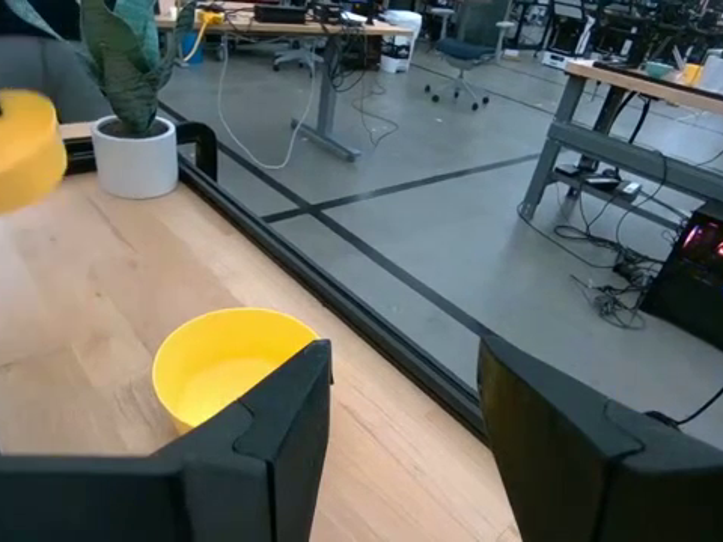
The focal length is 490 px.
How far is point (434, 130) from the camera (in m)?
4.106
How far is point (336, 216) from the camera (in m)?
2.589
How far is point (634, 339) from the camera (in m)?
2.025
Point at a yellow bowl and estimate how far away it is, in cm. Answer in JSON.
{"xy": [219, 354], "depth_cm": 38.0}
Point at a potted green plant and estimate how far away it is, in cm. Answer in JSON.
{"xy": [134, 136], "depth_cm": 58.8}
